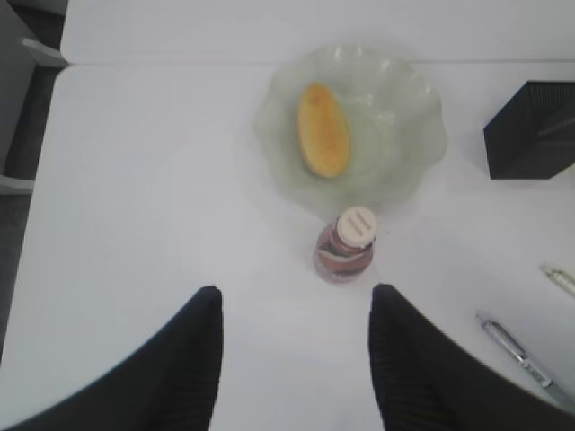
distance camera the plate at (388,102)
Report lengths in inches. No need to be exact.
22 in.

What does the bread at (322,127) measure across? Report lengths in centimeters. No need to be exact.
6 cm.

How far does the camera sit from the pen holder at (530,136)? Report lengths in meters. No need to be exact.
0.45 m.

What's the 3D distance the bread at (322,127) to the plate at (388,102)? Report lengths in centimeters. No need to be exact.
12 cm.

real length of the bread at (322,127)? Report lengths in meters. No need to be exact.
0.11 m.

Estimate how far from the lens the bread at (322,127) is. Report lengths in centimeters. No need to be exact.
49 cm.

